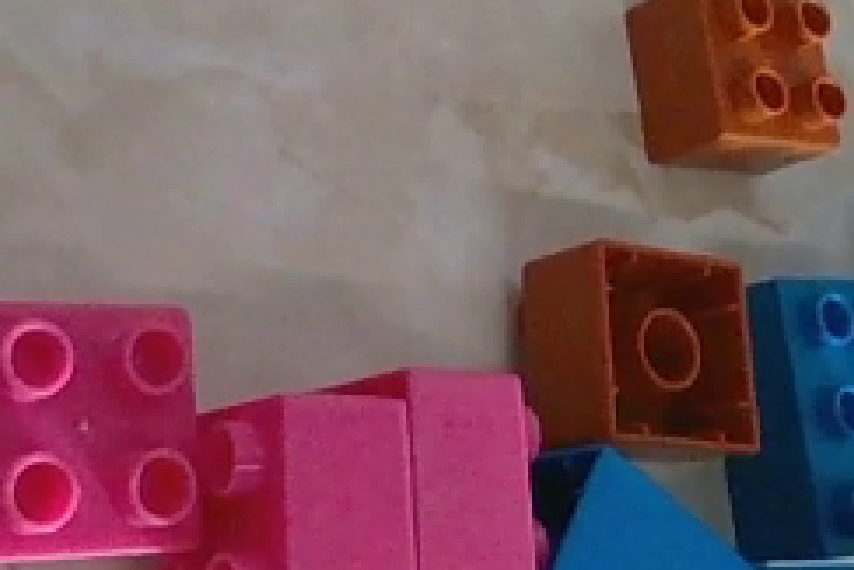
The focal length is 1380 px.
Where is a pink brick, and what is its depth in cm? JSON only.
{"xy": [61, 407], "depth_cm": 17.2}
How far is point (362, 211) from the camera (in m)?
0.23
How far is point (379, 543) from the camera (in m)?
0.17
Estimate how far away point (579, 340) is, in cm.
21.8
